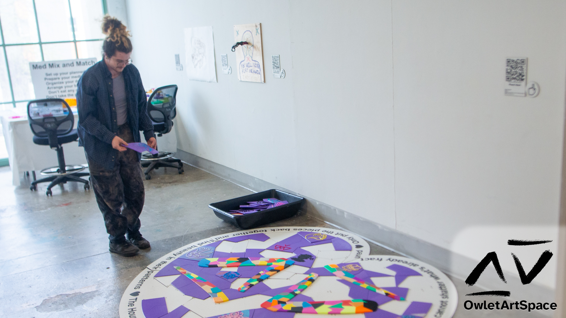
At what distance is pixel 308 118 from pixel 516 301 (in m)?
2.11

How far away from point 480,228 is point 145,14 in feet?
18.8

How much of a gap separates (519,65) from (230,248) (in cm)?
227

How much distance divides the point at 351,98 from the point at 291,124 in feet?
2.89

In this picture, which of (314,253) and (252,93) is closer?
(314,253)

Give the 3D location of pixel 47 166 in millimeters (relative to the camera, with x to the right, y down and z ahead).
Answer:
(-2919, 97, 5930)

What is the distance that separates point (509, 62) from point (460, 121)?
0.44 m

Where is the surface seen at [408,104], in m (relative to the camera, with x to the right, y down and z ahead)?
(0.80, -0.35, 3.06)

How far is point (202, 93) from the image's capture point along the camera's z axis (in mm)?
5805

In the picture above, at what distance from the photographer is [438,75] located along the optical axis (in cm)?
283

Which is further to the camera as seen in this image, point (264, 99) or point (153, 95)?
point (153, 95)

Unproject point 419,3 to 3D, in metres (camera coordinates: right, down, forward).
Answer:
(0.81, -0.92, 2.84)

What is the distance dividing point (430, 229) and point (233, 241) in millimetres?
1473

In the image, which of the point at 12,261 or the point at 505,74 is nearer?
the point at 505,74

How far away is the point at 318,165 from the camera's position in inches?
159

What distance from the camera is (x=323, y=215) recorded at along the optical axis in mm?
4055

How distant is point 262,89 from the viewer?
181 inches

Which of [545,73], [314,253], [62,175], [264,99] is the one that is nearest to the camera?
[545,73]

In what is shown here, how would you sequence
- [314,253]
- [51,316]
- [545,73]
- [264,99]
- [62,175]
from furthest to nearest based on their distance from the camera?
[62,175], [264,99], [314,253], [51,316], [545,73]

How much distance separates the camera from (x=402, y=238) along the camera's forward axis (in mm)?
3291

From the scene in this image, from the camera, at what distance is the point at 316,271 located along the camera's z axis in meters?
3.08

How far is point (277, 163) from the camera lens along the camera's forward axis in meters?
4.60

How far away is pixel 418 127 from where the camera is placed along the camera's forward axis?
302 cm
